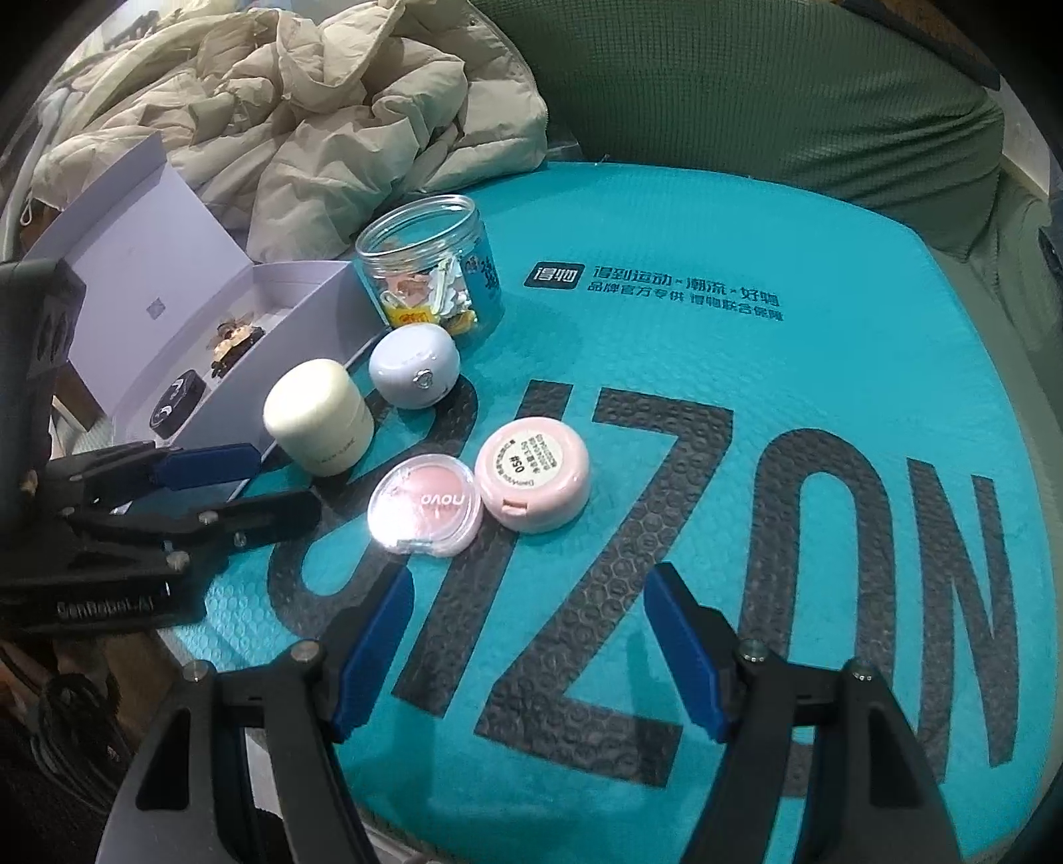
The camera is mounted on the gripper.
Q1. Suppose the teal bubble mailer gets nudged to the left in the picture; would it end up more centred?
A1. yes

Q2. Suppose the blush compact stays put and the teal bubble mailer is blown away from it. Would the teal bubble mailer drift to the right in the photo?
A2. yes

